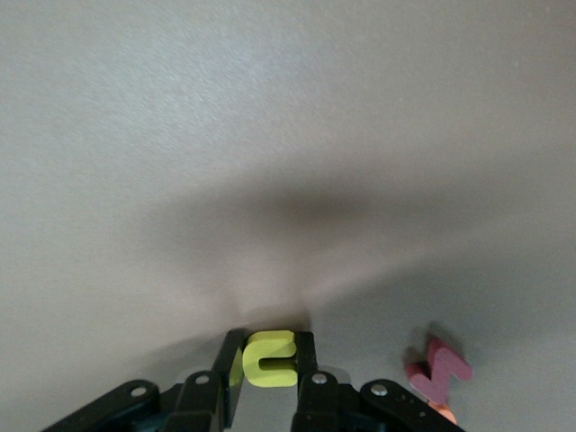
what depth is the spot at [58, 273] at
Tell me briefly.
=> The camera depth at the spot at [58, 273] is 5.9 in.
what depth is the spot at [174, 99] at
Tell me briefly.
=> The camera depth at the spot at [174, 99] is 5.4 in.
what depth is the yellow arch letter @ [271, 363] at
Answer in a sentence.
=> The camera depth at the yellow arch letter @ [271, 363] is 6.1 in.
